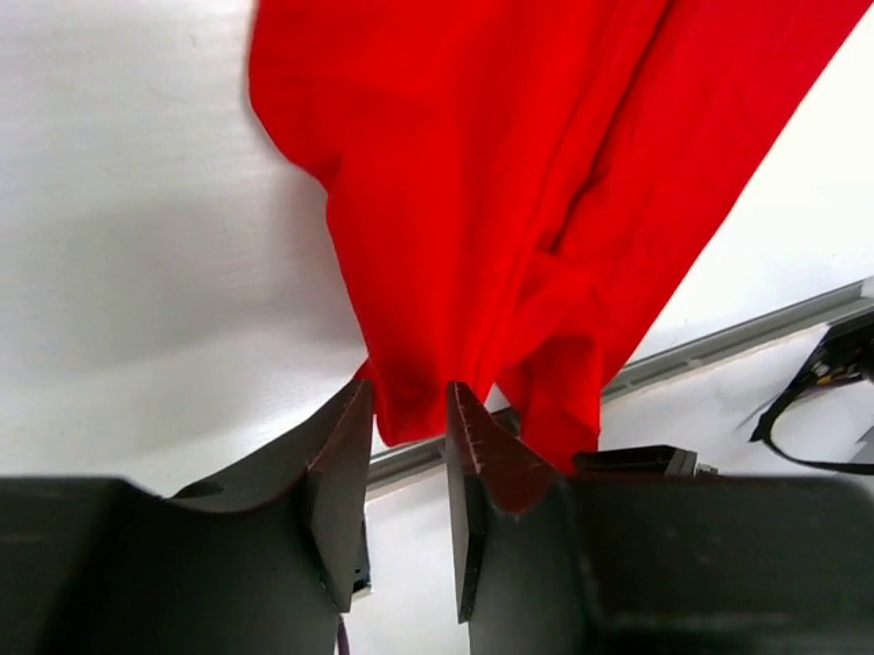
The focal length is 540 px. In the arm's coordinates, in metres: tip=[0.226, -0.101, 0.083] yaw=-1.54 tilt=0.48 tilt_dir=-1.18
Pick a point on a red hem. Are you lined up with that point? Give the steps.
Red hem: pixel (410, 410)
Where the gripper would land: (347, 293)
Offset right in the image ≈ 0.010 m
Offset up in the image ≈ -0.037 m
Image right, in the arm's axes = (cos(yaw), sin(yaw)) = (cos(-1.54), sin(-1.54)) = (0.031, -1.000)
Image up, in the arm's axes = (-sin(yaw), cos(yaw)) = (1.000, 0.031)
Move = offset right × image right + offset up × image up = 0.010 × (0.031, -1.000) + (-0.037) × (1.000, 0.031) = (-0.037, -0.011) m
Goal = tip + move = (0.226, -0.101) + (-0.037, -0.011) = (0.189, -0.112) m
Distance to move = √((-0.037)² + (-0.011)²) = 0.039 m
Lined up (within 0.02 m)? 0.039 ≥ 0.02, so no
